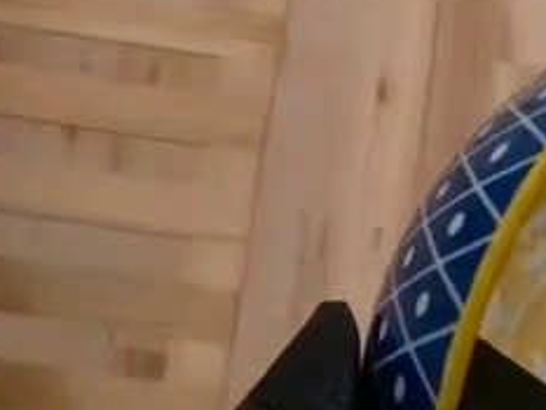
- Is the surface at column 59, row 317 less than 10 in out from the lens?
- yes
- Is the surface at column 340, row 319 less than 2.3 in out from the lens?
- no
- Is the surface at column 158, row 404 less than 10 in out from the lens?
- yes
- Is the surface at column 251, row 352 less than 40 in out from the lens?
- yes
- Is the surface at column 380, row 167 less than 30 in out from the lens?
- yes
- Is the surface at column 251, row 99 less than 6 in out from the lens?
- no
